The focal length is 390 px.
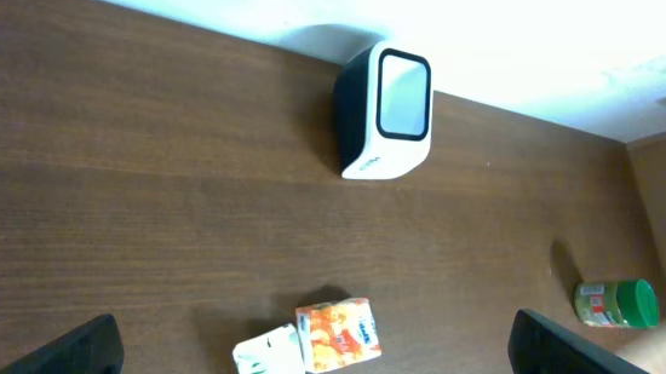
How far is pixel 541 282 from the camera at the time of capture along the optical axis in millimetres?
584

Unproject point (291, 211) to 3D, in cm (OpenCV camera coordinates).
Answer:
(-4.0, 2.3, 37.6)

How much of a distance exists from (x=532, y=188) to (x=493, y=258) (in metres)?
0.176

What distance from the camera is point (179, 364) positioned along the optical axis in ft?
0.935

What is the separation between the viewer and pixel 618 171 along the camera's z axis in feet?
2.819

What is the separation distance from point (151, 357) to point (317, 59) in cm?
34.0

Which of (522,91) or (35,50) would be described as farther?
(522,91)

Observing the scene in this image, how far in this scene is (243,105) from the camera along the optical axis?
37.8 centimetres

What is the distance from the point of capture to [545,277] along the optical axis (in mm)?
592

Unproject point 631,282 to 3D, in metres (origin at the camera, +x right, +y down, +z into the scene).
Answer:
(0.425, 0.137, 0.568)

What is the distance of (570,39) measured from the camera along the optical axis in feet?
1.567

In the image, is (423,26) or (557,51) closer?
(423,26)

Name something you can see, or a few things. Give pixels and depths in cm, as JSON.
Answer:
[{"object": "scanner", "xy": [384, 110], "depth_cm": 38.0}]

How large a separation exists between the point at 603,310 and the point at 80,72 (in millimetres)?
705

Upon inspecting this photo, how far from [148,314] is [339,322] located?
157 millimetres

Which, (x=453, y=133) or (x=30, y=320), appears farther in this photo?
(x=453, y=133)

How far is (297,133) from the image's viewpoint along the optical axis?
405mm

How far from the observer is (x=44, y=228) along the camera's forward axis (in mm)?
261
